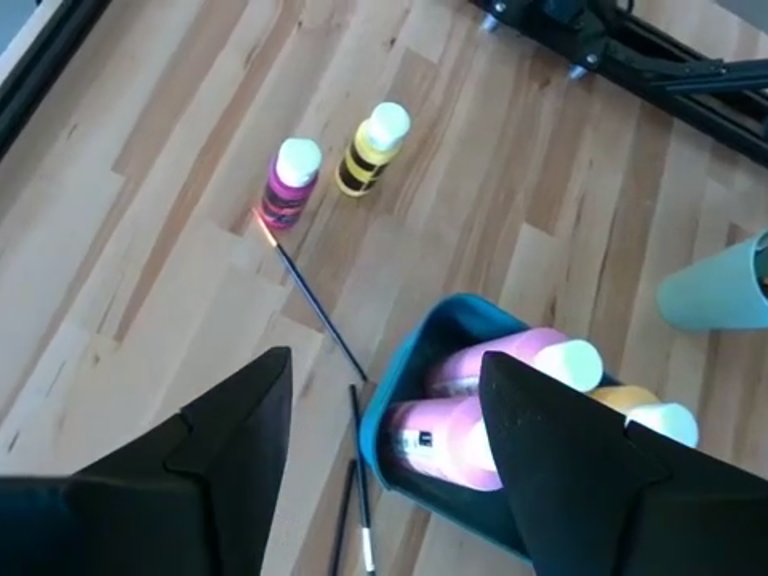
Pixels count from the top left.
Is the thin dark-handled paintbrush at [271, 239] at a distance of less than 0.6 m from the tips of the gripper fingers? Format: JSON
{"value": true}
